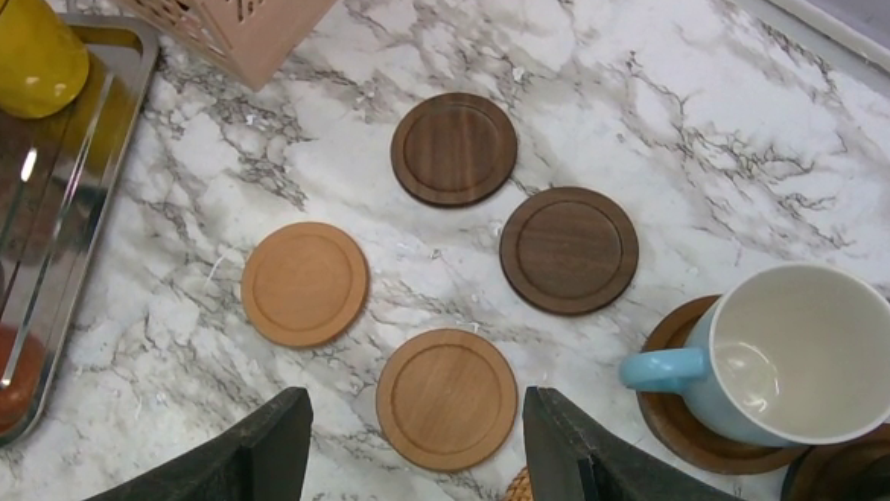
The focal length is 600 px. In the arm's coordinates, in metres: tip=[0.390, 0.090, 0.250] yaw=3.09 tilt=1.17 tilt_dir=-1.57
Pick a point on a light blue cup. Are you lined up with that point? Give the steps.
Light blue cup: pixel (794, 360)
Going straight down, the gripper lands at: (470, 458)
Offset right in the image ≈ 0.184 m
Offset up in the image ≈ 0.048 m
Image right, in the arm's axes = (cos(yaw), sin(yaw)) = (cos(3.09), sin(3.09)) = (-0.999, 0.052)
Image up, in the arm's axes = (-sin(yaw), cos(yaw)) = (-0.052, -0.999)
Move = offset right * image right + offset up * image up = 0.184 * (-0.999, 0.052) + 0.048 * (-0.052, -0.999) = (-0.186, -0.038) m
Target = tip + move = (0.390, 0.090) + (-0.186, -0.038) = (0.204, 0.052) m
Distance to move = sqrt((-0.186)^2 + (-0.038)^2) = 0.190 m
Lined up (within 0.02 m)? 0.190 >= 0.02, so no
